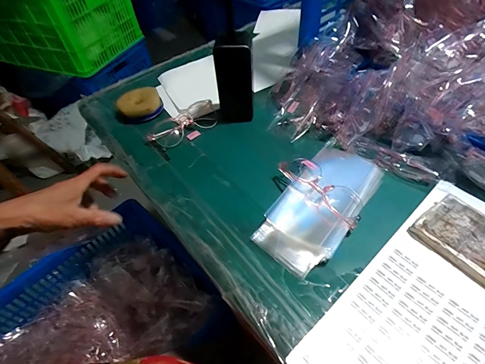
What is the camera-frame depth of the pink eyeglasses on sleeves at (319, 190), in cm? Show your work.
Opposite edges: (281, 162), (356, 226)
Physical size across the line of sight ~ 12.8 cm
Size in the image = sqrt((356 - 281)**2 + (226 - 162)**2) = 99 px
Focal length ~ 310 px
Depth = focal length * physical size / size in the image = 310 * 12.8 / 99 = 40.1 cm
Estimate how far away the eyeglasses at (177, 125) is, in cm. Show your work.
Opposite edges: (148, 142), (218, 105)
Physical size across the line of sight ~ 12.9 cm
Size in the image = sqrt((218 - 148)**2 + (142 - 105)**2) = 79 px
Depth = focal length * physical size / size in the image = 310 * 12.9 / 79 = 50.6 cm
